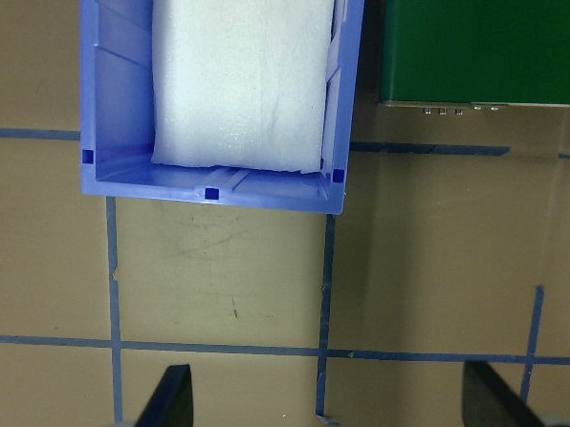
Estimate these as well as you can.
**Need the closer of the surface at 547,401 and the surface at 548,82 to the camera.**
the surface at 548,82

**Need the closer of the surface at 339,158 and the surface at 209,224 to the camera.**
the surface at 339,158

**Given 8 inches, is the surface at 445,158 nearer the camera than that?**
no

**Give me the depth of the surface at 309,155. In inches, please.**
about 17.1 inches

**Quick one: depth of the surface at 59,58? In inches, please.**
about 17.9 inches

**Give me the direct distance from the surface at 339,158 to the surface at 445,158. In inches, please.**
about 7.4 inches

